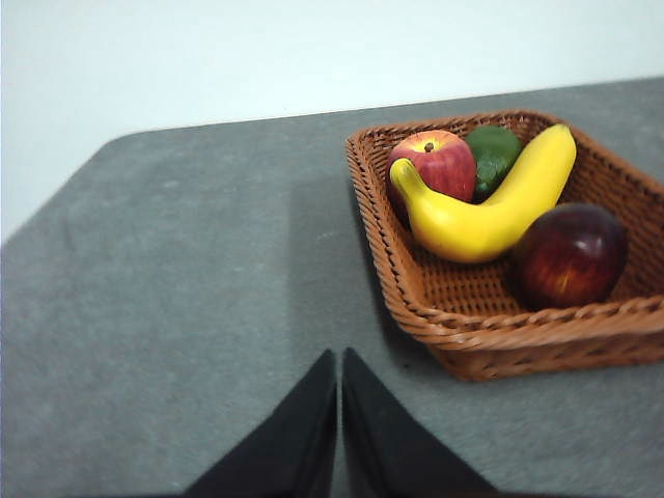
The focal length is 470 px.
Q1. which is deeper pixel (579, 268) or pixel (7, 282)
A1. Pixel (7, 282) is further.

Q2. How far off is pixel (549, 121) from whoever took this picture in inches?
A2. 16.5 in.

Q3. Tell me the distance between the camera and pixel (134, 239). Report lengths in inches.
A3. Looks like 16.6 in.

Q4. Length of the straight line joining pixel (7, 282) and pixel (644, 47) in inches?
A4. Looks like 33.7 in.

Q5. Taking depth into account, what's the distance between pixel (549, 121) and pixel (476, 195) in inches?
A5. 4.3 in or so.

Q6. Guess how far pixel (644, 47) is from the lens. Report lengths in inches.
A6. About 27.7 in from the camera.

